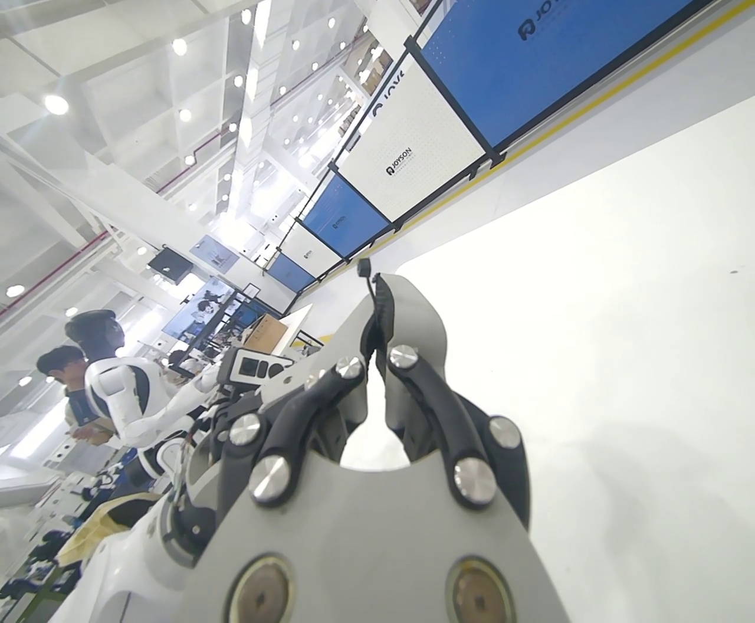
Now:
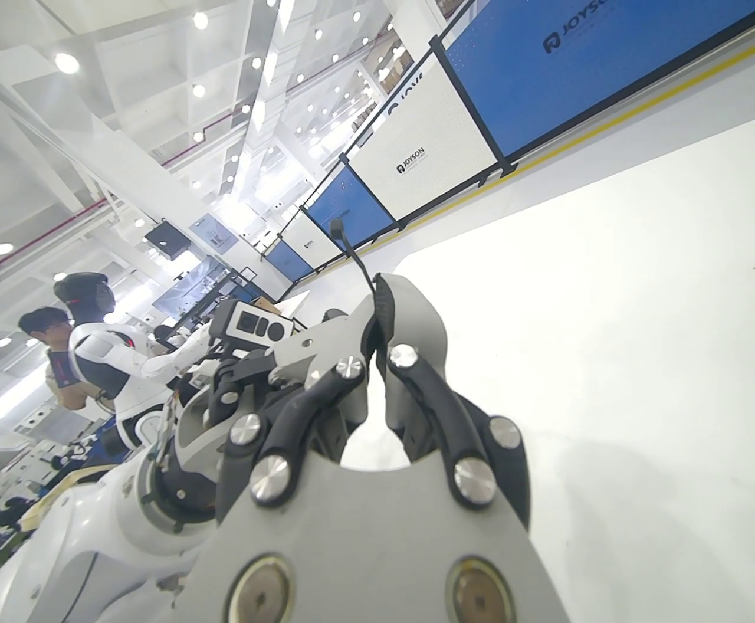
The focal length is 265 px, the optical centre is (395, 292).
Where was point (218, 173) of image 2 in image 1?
[212, 193]
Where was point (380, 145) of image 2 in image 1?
[368, 148]
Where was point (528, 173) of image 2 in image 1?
[518, 161]
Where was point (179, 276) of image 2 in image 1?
[185, 299]
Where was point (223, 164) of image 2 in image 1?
[216, 184]
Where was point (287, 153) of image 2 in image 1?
[278, 166]
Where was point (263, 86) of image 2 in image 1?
[248, 103]
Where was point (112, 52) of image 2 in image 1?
[96, 87]
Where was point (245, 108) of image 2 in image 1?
[232, 127]
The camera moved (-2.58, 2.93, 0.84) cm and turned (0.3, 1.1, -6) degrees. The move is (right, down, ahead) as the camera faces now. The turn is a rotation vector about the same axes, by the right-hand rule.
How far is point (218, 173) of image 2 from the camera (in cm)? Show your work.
In image 1: (212, 193)
Lens distortion: small
With the camera's turn undone = (212, 193) rotated by (-0.3, -1.1, 6) degrees = (216, 174)
Parallax in x = 216 - 218 = -2 px, too small to triangulate
Depth ~ 491.1 cm
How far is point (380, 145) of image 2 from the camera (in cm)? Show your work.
In image 1: (368, 148)
Lens distortion: small
With the camera's turn undone = (368, 148) rotated by (-0.3, -1.1, 6) degrees = (378, 147)
Parallax in x = 378 - 380 = -2 px, too small to triangulate
Depth ~ 268.7 cm
